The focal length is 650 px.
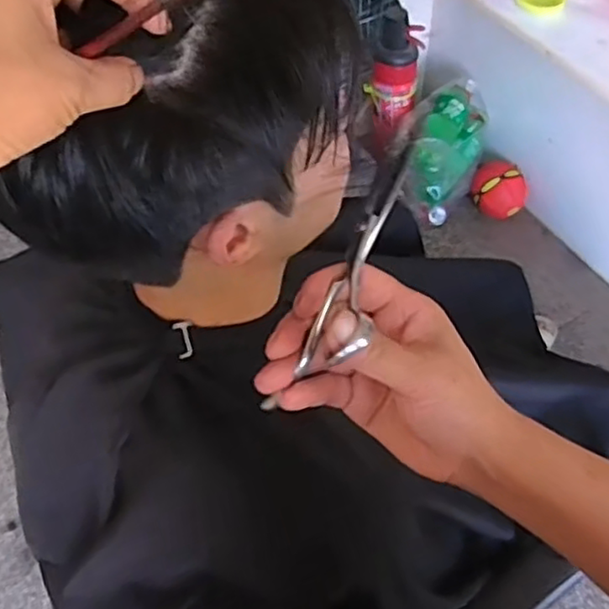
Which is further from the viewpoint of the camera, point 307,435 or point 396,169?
point 307,435

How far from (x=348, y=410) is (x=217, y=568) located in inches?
9.91

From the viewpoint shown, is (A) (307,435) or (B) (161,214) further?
(A) (307,435)

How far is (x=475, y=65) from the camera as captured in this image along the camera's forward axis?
71.38 inches

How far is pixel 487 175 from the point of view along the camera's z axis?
70.34 inches

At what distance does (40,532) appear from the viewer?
0.596m

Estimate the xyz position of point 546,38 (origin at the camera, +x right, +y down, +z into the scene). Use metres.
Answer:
(0.442, -0.483, 1.126)

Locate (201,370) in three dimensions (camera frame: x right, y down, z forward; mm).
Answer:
(-71, 47, 481)

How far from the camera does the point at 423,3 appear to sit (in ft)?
6.101

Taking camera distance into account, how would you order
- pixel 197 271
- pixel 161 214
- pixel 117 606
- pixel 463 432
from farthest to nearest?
pixel 117 606
pixel 197 271
pixel 161 214
pixel 463 432

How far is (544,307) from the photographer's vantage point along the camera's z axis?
1687mm

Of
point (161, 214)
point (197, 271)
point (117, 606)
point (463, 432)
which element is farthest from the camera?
point (117, 606)

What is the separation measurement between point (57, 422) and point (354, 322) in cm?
34.9

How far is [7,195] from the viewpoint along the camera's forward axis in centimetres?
32.9

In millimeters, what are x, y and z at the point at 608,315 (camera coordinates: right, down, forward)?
(792, 27, 1604)

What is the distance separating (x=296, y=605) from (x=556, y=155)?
60.13 inches

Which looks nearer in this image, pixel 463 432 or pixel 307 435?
pixel 463 432

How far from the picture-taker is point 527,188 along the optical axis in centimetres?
184.1

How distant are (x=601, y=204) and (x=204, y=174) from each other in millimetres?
1549

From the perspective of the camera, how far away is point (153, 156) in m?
0.311

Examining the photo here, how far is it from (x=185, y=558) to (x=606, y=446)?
2.252 ft

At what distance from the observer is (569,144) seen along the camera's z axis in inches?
65.02

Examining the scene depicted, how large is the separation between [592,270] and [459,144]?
50.3 cm
